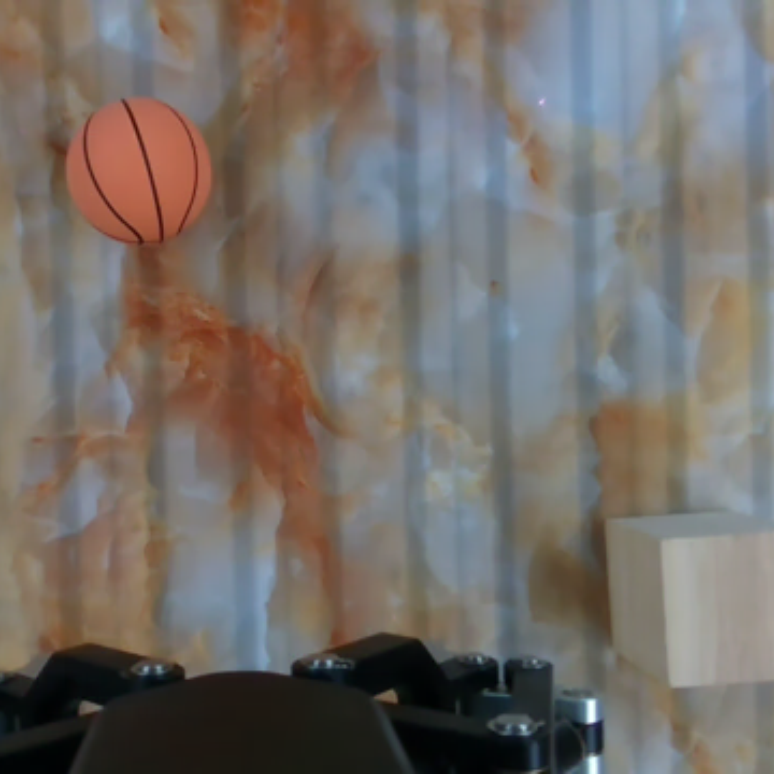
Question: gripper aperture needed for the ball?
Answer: 2.3 inches

